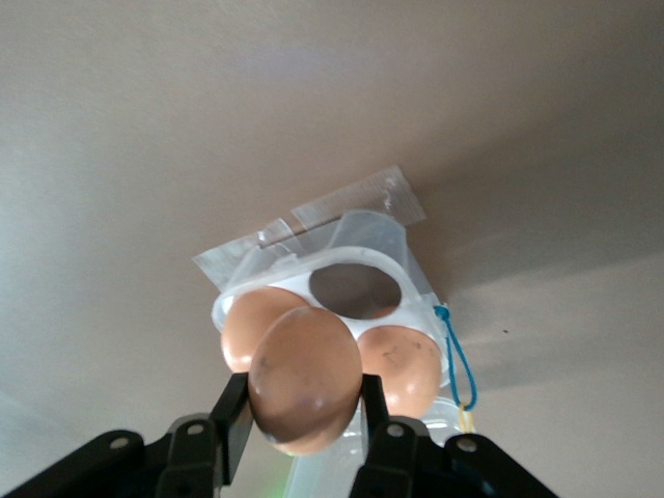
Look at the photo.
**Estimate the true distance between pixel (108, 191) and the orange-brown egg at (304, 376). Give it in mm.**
152

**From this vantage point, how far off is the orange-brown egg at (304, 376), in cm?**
13.4

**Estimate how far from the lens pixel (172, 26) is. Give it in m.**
0.152

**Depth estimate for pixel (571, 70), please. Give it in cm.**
13.7

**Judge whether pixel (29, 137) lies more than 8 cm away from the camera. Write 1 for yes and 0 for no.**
1

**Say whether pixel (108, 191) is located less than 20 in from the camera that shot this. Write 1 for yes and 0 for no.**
1

